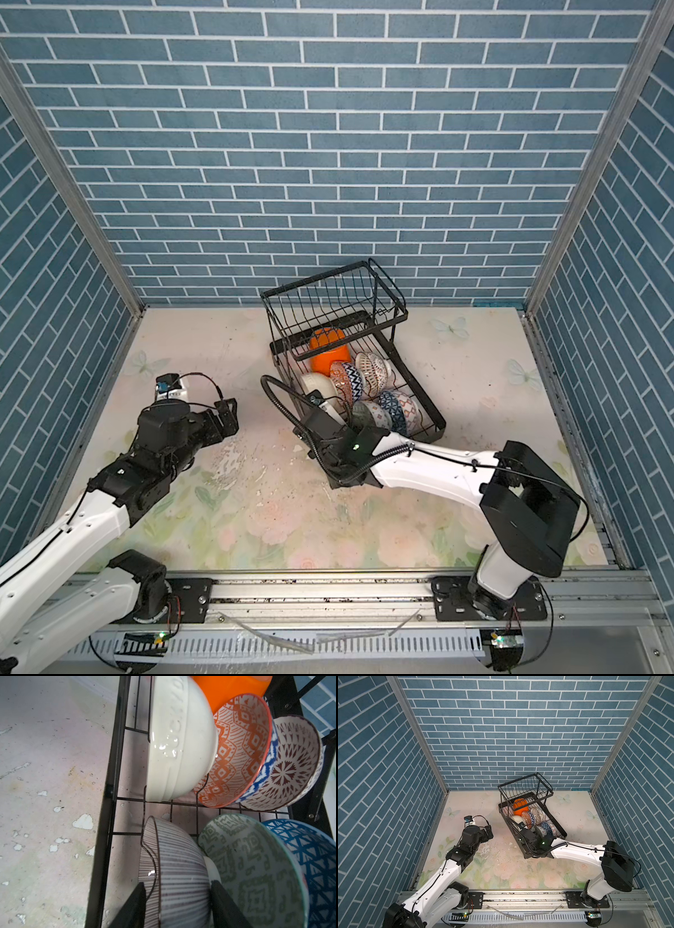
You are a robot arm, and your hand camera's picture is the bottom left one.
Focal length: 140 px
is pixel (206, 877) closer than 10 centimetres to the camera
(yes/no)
Yes.
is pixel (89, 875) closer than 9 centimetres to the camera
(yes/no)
No.
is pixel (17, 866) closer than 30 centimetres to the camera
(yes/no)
Yes.
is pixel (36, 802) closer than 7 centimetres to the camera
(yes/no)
No.
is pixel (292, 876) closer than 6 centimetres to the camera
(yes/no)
No.
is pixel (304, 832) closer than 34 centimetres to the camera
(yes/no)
Yes.
